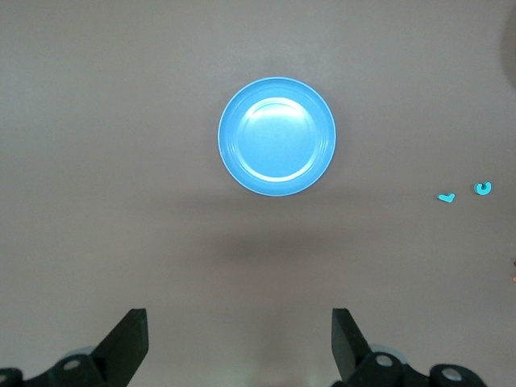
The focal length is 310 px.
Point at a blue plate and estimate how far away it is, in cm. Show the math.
Location: (276, 126)
Opposite edges: (277, 77), (277, 195)
Apparent size = 195 - 77 = 118 px
Physical size: about 19.5 cm
Distance from the camera = focal length * physical size / apparent size = 310 * 19.5 / 118 = 51.2 cm
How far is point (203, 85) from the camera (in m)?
0.533
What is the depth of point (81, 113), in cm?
55.3
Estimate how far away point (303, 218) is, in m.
0.574
